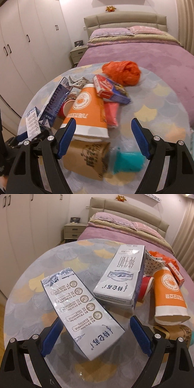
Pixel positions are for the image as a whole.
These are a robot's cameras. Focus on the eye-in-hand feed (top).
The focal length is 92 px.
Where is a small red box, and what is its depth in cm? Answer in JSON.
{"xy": [103, 86], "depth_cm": 18.3}
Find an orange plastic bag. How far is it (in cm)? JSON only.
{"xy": [122, 73], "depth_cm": 24.6}
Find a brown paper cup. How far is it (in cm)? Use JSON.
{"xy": [88, 159], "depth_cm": 11.7}
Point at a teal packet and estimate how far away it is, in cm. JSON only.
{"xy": [127, 162], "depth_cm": 11.5}
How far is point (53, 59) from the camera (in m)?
1.338
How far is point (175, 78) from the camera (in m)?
0.510
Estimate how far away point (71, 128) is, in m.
0.096
